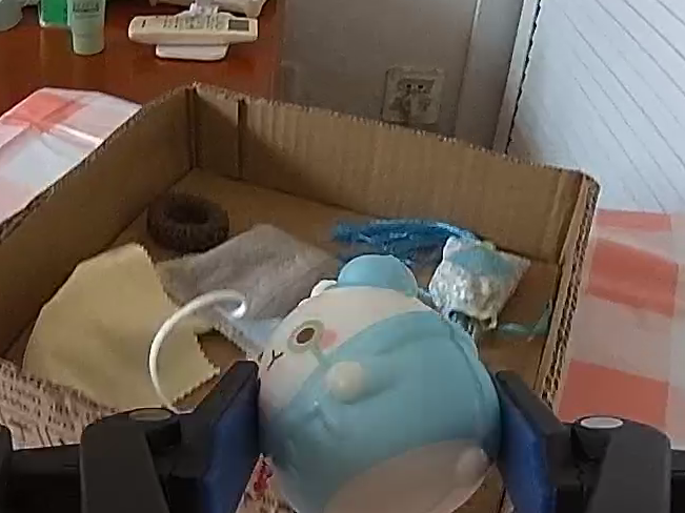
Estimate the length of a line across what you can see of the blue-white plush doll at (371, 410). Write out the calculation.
Physical size ≈ 4.0 cm
Edges: (282, 491), (461, 330)
Size in pixels = √((461 − 282)² + (491 − 330)²) = 241 px
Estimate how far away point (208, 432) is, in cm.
10.3
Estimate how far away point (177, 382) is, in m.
0.341
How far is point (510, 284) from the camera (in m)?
0.402
